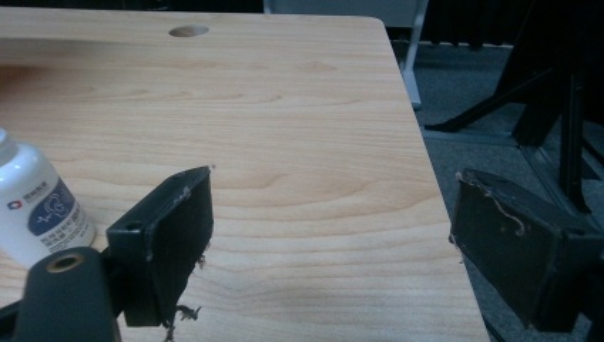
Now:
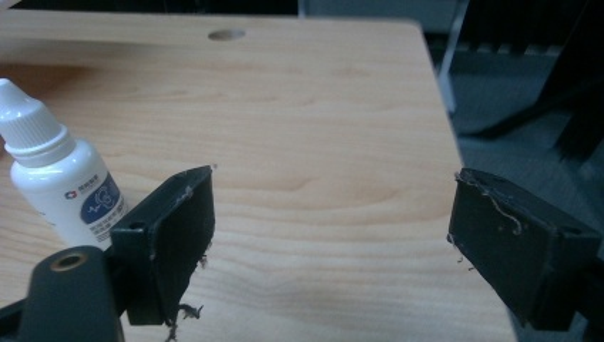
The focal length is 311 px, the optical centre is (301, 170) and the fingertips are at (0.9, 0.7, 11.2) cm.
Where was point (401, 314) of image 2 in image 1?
[374, 304]
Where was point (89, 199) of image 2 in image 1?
[37, 209]
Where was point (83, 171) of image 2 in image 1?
[29, 178]
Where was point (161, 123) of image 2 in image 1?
[120, 124]
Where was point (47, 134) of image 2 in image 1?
out of view
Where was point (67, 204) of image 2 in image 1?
[11, 215]
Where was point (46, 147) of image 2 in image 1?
out of view
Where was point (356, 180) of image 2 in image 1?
[326, 174]
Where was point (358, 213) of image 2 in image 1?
[329, 207]
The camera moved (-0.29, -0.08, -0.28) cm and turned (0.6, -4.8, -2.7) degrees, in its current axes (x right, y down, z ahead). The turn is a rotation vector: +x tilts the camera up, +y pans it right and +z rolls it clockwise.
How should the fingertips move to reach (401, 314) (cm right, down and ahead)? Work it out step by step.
In image 1: (374, 304)
Lens distortion: small
With the camera's turn undone = (374, 304) rotated by (-0.6, 4.8, 2.7) degrees = (396, 315)
Shift in x = 396 - 401 = -5 px, too small to triangulate
Estimated depth ≈ 12.8 cm
Right of the camera = (x - centre x) × depth / focal length = (401 - 301) × 12.8 / 311 = 4.1 cm
Down from the camera = (y - centre y) × depth / focal length = (314 - 170) × 12.8 / 311 = 5.9 cm
Offset = (right, down, depth) - fingertips = (4.1, 5.9, 12.8) - (0.9, 0.7, 11.2) = (3.2, 5.2, 1.6) cm
Would closing now pinch that exact spot? no
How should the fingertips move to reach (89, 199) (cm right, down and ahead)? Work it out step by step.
In image 1: (37, 209)
Lens distortion: small
With the camera's turn undone = (37, 209) rotated by (-0.6, 4.8, 2.7) degrees = (77, 199)
Shift in x = 77 - 89 = -12 px
Pixels from centre = 77 - 301 = -224 px
Depth = (focal length × move right - pixels from centre × move ahead) / shift = (311 × (-0.29) - (-224) × (-0.28)) / (-12) = (-90.19 - 62.72) / (-12) = -152.91 / (-12) = 12.7 cm
Right of the camera = (x - centre x) × depth / focal length = (89 - 301) × 12.7 / 311 = -8.7 cm
Down from the camera = (y - centre y) × depth / focal length = (199 - 170) × 12.7 / 311 = 1.2 cm
Offset = (right, down, depth) - fingertips = (-8.7, 1.2, 12.7) - (0.9, 0.7, 11.2) = (-9.6, 0.5, 1.5) cm
Would closing now pinch that exact spot? no
